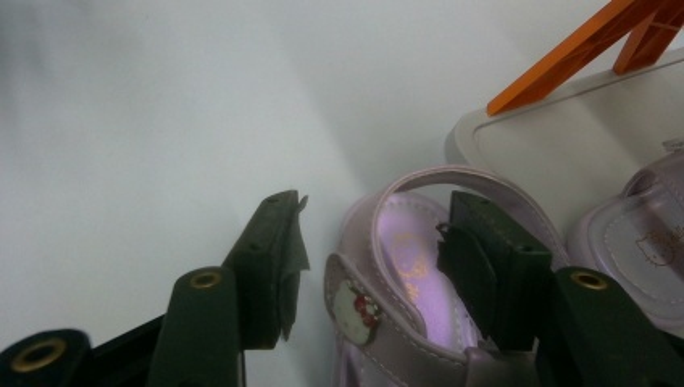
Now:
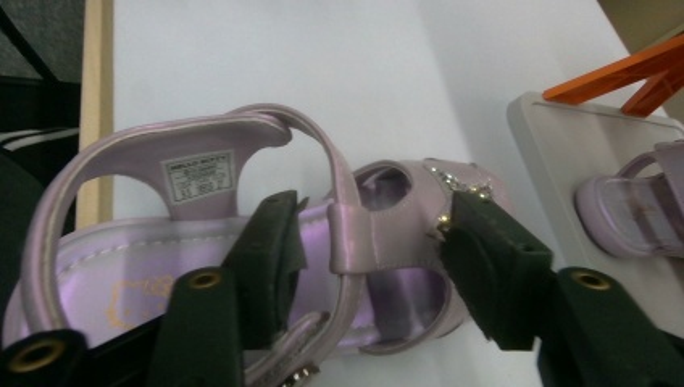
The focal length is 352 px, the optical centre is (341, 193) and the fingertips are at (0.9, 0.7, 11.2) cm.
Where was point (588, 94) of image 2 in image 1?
[551, 83]
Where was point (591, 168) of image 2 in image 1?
[590, 185]
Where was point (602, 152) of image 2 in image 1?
[599, 147]
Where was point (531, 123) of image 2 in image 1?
[477, 162]
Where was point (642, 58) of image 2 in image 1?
[605, 21]
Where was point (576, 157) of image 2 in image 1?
[564, 176]
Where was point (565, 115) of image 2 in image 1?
[529, 120]
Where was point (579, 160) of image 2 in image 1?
[570, 179]
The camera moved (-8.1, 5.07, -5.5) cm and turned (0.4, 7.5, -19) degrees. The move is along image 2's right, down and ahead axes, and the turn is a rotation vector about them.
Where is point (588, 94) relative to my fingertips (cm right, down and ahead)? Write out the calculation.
Match in image 1: (551, 83)
Lens distortion: small
Corrected for the turn = (551, 83) rotated by (-0.4, -7.5, 19) degrees = (515, 155)
Shift in x = 515 − 588 = -73 px
Pixels from centre = 515 − 341 = 174 px
Depth = (focal length × move right − pixels from centre × move ahead) ÷ shift = (352 × (-8.1) − 174 × (-5.5)) ÷ (-73) = (-2851.2 − (-957)) ÷ (-73) = -1894.2 ÷ (-73) = 25.9 cm
Right of the camera ≈ 18.4 cm
Down from the camera ≈ -7.4 cm
Offset = (right, down, depth) − fingertips = (18.4, -7.4, 25.9) − (0.9, 0.7, 11.2) = (17.5, -8.1, 14.7) cm
Is that point where the fingertips would close? no
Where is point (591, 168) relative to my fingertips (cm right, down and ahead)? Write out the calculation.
Match in image 1: (590, 185)
Lens distortion: small
Corrected for the turn = (590, 185) rotated by (-0.4, -7.5, 19) degrees = (517, 256)
Shift in y = 256 − 168 = 88 px
Pixels from centre = 256 − 193 = 63 px
Depth = (focal length × move down − pixels from centre × move ahead) ÷ shift = (352 × 5.07 − 63 × (-5.5)) ÷ 88 = (1784.64 − (-346.5)) ÷ 88 = 2131.14 ÷ 88 = 24.2 cm
Right of the camera ≈ 17.4 cm
Down from the camera ≈ -1.7 cm
Offset = (right, down, depth) − fingertips = (17.4, -1.7, 24.2) − (0.9, 0.7, 11.2) = (16.5, -2.4, 13.0) cm
Is that point where the fingertips would close? no
